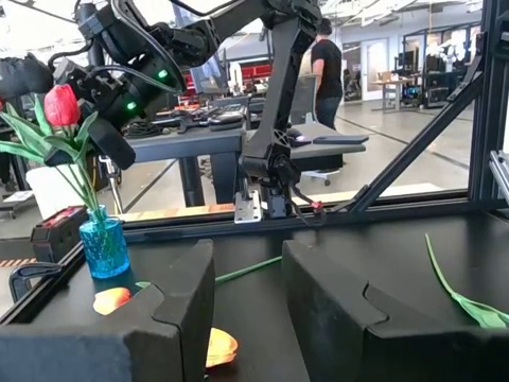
remaining stroke from the gripper tips to the green leaf at pixel column 16, row 149:
0.34 metres
the green leaf at pixel column 16, row 149 side-to-side offset from the gripper axis:
left 0.27 metres
gripper-frame offset to the red tulip at pixel column 60, row 105:
left 0.18 metres, up 0.02 metres and forward 0.27 metres
